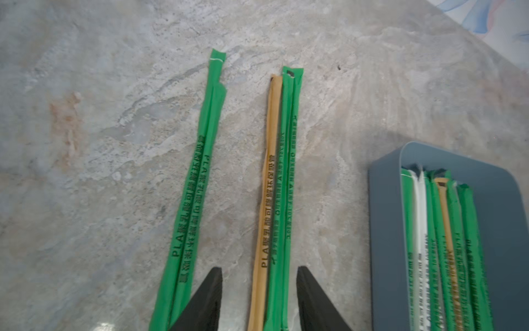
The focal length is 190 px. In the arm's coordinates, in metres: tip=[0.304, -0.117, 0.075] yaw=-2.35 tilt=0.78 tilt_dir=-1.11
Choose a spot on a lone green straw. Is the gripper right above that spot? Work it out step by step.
Lone green straw: pixel (197, 183)
Spot straight below the gripper: (239, 253)
Offset right in the picture ≈ -0.036 m
Offset up in the picture ≈ 0.050 m
Picture right, in the arm's axes = (cos(yaw), sin(yaw)) = (cos(-2.35), sin(-2.35)) = (-0.703, -0.711)
Picture up, in the arm's axes = (-sin(yaw), cos(yaw)) = (0.711, -0.703)
Move = offset right × picture right + offset up × picture up = -0.036 × (-0.703, -0.711) + 0.050 × (0.711, -0.703) = (0.061, -0.010) m
Goal = tip + move = (0.304, -0.117) + (0.061, -0.010) = (0.365, -0.127) m
Length of the move = √(0.061² + (-0.010)²) = 0.062 m
Lined up (within 0.02 m)? 0.062 ≥ 0.02, so no
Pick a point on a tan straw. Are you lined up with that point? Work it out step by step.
Tan straw: pixel (270, 172)
Spot straight below the gripper: (239, 253)
Offset right in the picture ≈ 0.025 m
Offset up in the picture ≈ 0.063 m
Picture right, in the arm's axes = (cos(yaw), sin(yaw)) = (cos(-2.35), sin(-2.35)) = (-0.703, -0.711)
Picture up, in the arm's axes = (-sin(yaw), cos(yaw)) = (0.711, -0.703)
Move = offset right × picture right + offset up × picture up = 0.025 × (-0.703, -0.711) + 0.063 × (0.711, -0.703) = (0.027, -0.062) m
Goal = tip + move = (0.304, -0.117) + (0.027, -0.062) = (0.331, -0.179) m
Length of the move = √(0.027² + (-0.062)²) = 0.068 m
Lined up (within 0.02 m)? 0.068 ≥ 0.02, so no
